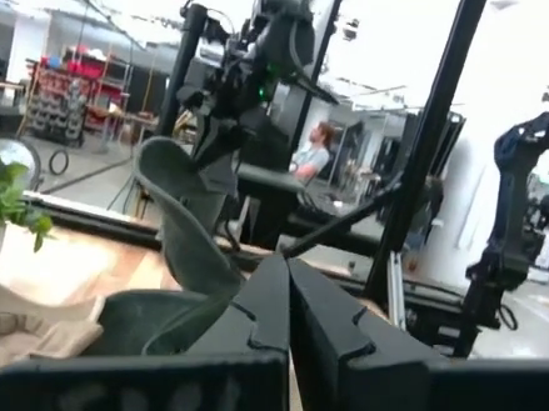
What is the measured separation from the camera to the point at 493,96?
3.561 meters

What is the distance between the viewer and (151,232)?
695 mm

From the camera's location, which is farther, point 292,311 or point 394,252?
point 394,252

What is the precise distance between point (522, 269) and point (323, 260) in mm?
373

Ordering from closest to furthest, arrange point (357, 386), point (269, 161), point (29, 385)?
point (29, 385)
point (357, 386)
point (269, 161)

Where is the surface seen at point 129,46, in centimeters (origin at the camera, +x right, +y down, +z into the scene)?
(-132.8, -145.3, 362.5)

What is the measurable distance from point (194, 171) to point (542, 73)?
12.808 feet

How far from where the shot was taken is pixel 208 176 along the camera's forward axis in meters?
0.559

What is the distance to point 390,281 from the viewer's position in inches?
27.35

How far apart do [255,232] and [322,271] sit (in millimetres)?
165

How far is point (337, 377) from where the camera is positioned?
6.5cm

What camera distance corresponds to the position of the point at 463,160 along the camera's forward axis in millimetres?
3574

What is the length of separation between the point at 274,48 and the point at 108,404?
46.5 cm

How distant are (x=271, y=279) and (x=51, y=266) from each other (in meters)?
0.502

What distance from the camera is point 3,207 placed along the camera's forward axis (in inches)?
18.01

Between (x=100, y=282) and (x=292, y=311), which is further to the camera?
(x=100, y=282)

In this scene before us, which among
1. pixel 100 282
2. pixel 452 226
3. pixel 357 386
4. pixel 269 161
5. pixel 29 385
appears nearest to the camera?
pixel 29 385

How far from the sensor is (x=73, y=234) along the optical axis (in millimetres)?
616

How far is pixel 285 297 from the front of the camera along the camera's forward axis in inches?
3.16

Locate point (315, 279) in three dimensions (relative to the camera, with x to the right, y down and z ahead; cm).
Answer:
(0.9, 1.6, 9.0)

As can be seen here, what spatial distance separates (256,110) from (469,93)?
11.928 feet

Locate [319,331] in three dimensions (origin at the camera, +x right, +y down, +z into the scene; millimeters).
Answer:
(8, 23, 73)

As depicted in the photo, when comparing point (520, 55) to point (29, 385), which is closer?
point (29, 385)
